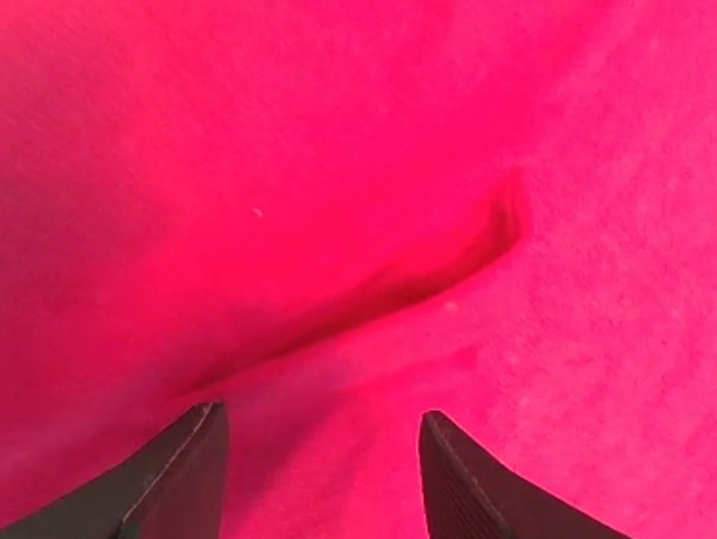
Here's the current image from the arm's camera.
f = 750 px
From where this photo was taken, how far away is the spot at pixel (658, 438)?
a: 32.9 centimetres
b: 15.0 centimetres
c: 22.2 centimetres
c
From where this photo was taken, how far away is the spot at pixel (133, 342)?
a: 6.6 centimetres
b: 9.8 centimetres
c: 14.6 centimetres
d: 4.4 centimetres
c
From where this photo was taken, how far away is the spot at pixel (227, 183)?
a: 10.2 centimetres
b: 7.2 centimetres
c: 20.5 centimetres
d: 14.5 centimetres
d
From where this photo was taken, how far away is the spot at pixel (100, 121)?
a: 19.9 centimetres
b: 8.7 centimetres
c: 13.2 centimetres
c
From where this photo was taken, how far away is the spot at pixel (687, 271)?
a: 20.4 centimetres
b: 9.3 centimetres
c: 4.2 centimetres
d: 44.8 centimetres
a
From where this photo was taken, how far away is the spot at pixel (376, 196)?
a: 28.4 centimetres
b: 15.9 centimetres
c: 90.5 centimetres
d: 50.7 centimetres
b
how far away is the spot at pixel (158, 259) from the camera in this shot
a: 20.3 centimetres
b: 14.3 centimetres
b
Can you estimate how far the spot at pixel (158, 259) is from the spot at pixel (687, 271)?
a: 6.7 centimetres
b: 14.0 centimetres
b
